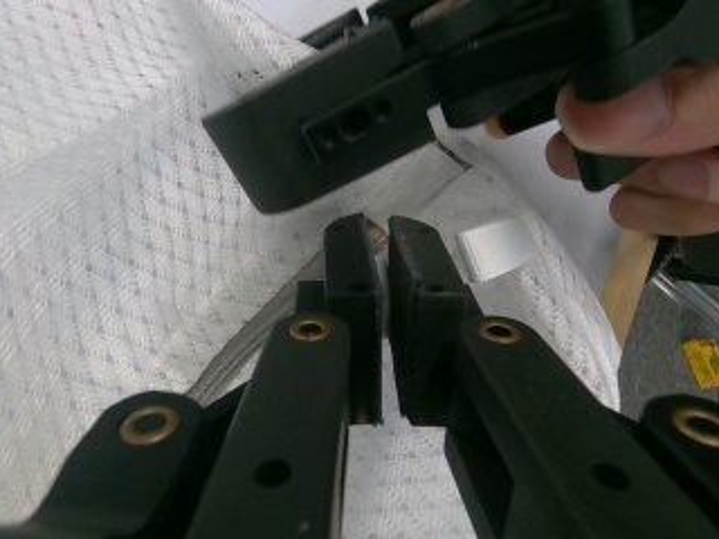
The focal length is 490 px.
Guess how far the bag located at (93,225) is from the lens. I need it in m. Reply in plain English.

The depth of the bag located at (93,225) is 0.135 metres.

Find the difference in distance from the camera, the surface at (666,391) versus the surface at (46,196). I need it in m. Reply in plain English.

Depth-wise, the surface at (666,391) exceeds the surface at (46,196) by 1.008 metres.

What's the straight distance from the bag located at (93,225) over to the surface at (97,66), in m? Reply in plain English.

Taking depth into account, the bag located at (93,225) and the surface at (97,66) are 0.060 metres apart.

Tell me the distance from the viewpoint to the surface at (441,513). I need it in m. Reply in plain English.

From where the picture was taken, the surface at (441,513) is about 0.146 metres away.

